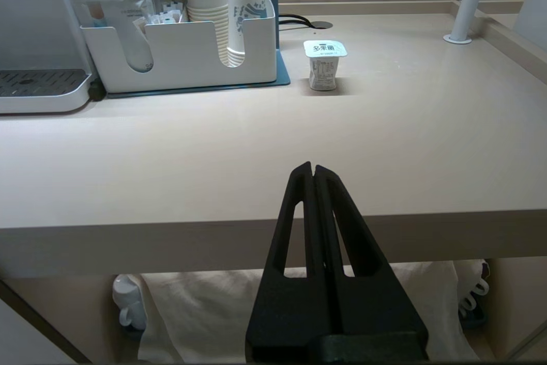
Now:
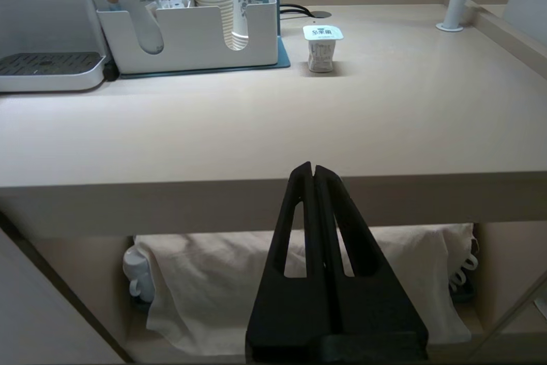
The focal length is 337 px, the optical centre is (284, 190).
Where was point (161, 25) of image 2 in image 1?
[150, 42]
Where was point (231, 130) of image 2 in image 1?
[226, 158]
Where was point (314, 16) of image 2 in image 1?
[315, 27]
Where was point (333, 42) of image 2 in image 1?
[336, 59]
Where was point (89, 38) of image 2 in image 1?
[73, 54]
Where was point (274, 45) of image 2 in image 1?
[272, 62]
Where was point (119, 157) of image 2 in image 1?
[101, 191]
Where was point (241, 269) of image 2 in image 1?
[238, 296]
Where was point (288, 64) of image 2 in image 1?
[287, 82]
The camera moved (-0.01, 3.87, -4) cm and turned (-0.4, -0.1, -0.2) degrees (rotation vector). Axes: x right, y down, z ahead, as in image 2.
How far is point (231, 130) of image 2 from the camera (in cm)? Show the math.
In image 1: (226, 158)
Lens distortion: small
With the camera's turn undone = (226, 158) rotated by (0.4, 0.1, 0.2) degrees = (227, 155)
Shift in y = 155 - 130 = 25 px
Pixels from centre = 155 - 190 = -35 px
Depth = (focal length · move down - pixels from centre · move ahead) / shift = (337 · 3.87 - (-35) · (-4)) / 25 = (1304.19 - 140) / 25 = 1164.19 / 25 = 46.6 cm
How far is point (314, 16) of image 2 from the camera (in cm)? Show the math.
In image 1: (315, 27)
Lens distortion: small
With the camera's turn undone = (315, 27) rotated by (0.4, 0.1, 0.2) degrees = (316, 24)
Shift in y = 24 - 16 = 8 px, too small to triangulate
Estimated depth ≈ 81.3 cm
